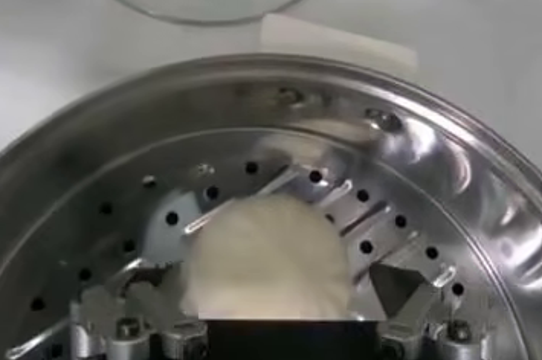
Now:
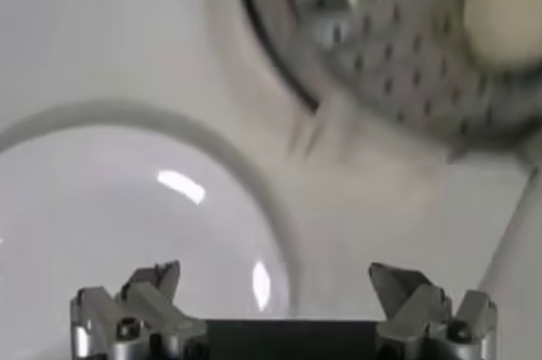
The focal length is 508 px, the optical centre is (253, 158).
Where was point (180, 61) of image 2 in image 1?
out of view
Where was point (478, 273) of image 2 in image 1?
out of view
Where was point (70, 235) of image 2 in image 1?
out of view
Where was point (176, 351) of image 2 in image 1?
on the gripper
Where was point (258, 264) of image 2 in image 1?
out of view
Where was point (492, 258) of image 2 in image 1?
out of view
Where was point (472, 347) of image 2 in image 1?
on the gripper
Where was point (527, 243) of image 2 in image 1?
out of view
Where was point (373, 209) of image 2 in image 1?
out of view
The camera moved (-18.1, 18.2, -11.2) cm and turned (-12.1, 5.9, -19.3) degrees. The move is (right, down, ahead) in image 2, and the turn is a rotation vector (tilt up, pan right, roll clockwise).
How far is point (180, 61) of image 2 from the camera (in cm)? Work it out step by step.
Same point in image 1: out of view, so can't triangulate
Estimated depth ≈ 46.0 cm
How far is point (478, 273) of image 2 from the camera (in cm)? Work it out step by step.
Same point in image 1: out of view, so can't triangulate
Estimated depth ≈ 54.0 cm
